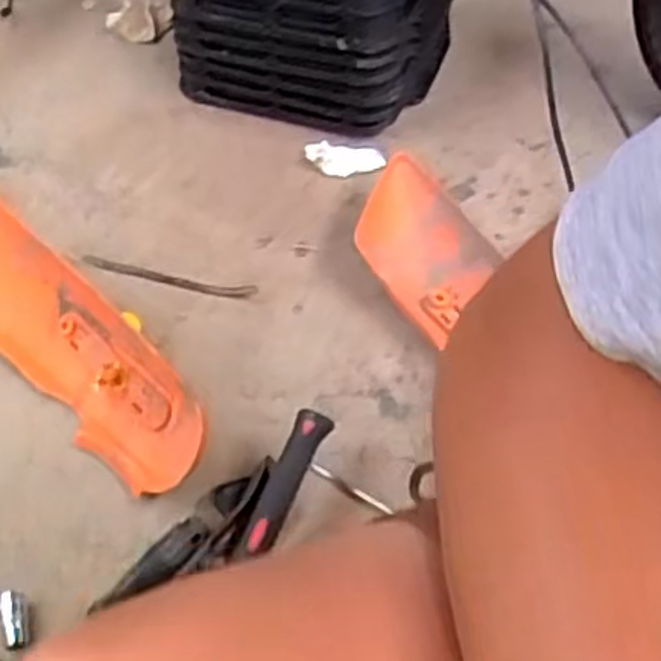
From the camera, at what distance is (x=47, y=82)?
1033 millimetres

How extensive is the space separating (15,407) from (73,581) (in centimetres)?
17.1

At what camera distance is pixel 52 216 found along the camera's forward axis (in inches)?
35.84

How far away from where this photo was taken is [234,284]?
868 mm

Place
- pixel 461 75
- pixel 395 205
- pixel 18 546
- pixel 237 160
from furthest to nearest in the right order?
pixel 461 75, pixel 237 160, pixel 395 205, pixel 18 546

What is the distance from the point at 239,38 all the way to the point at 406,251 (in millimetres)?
287

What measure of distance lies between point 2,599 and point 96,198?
0.44 meters

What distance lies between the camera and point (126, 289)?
85.3 cm

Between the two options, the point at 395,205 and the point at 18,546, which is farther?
the point at 395,205

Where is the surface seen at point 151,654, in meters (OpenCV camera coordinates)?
(-0.048, 0.085, 0.233)

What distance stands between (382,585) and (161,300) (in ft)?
2.02

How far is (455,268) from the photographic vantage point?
2.915 feet

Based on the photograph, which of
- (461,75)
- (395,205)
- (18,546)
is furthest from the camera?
(461,75)

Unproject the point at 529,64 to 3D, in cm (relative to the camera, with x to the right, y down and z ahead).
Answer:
(24.4, -33.3, 114.8)

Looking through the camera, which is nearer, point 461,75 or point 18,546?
point 18,546

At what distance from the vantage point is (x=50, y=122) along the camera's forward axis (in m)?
0.99

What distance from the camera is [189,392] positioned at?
0.75m

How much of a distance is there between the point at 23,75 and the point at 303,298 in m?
0.47

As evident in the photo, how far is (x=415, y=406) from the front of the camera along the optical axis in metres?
0.81

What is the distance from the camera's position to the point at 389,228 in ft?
2.89

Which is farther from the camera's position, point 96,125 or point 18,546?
point 96,125

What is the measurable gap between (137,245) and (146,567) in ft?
1.16

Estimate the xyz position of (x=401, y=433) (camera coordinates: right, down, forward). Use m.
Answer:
(0.058, 0.088, 0.783)
